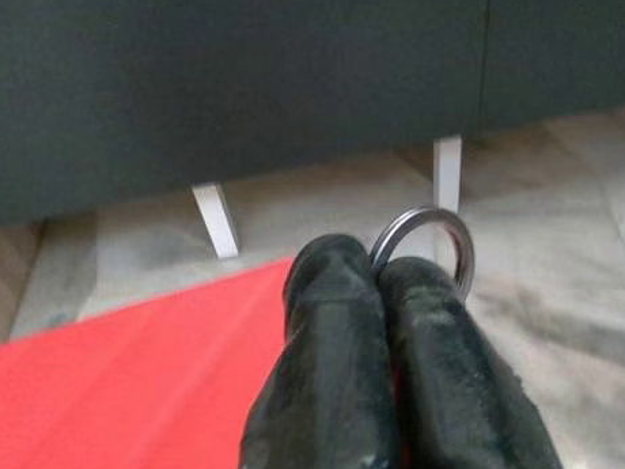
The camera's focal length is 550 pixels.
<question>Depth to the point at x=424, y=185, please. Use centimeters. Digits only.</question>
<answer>106.9</answer>
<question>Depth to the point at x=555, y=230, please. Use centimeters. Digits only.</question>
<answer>91.8</answer>
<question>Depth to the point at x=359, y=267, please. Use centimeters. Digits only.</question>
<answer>8.3</answer>
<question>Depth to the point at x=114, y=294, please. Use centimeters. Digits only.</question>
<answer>96.6</answer>
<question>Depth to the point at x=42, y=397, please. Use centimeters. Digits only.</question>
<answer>28.4</answer>
